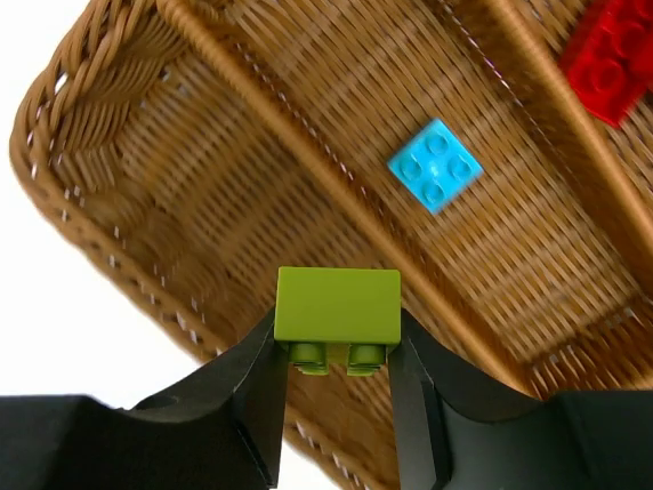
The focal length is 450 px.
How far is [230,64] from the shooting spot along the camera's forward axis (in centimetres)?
16.6

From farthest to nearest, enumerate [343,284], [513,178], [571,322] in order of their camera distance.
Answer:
[571,322] > [513,178] > [343,284]

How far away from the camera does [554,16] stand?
19.8 cm

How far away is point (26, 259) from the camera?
276 mm

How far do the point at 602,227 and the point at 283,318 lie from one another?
189mm

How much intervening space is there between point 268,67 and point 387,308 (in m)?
0.149

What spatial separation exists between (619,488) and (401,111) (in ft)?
0.679

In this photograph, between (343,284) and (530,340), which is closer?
(343,284)

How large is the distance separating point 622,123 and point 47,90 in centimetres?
25.4

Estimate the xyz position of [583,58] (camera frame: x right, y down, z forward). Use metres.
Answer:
(0.108, -0.078, 0.182)

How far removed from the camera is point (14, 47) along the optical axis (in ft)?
0.771

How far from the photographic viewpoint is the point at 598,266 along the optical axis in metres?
0.235

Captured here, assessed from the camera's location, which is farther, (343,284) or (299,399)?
(299,399)

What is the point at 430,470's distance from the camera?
0.237 feet

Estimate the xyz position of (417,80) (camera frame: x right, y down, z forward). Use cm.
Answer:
(4.4, -7.9, 21.3)

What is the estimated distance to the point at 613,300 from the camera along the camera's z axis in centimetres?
24.0

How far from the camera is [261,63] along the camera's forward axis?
8.34 inches
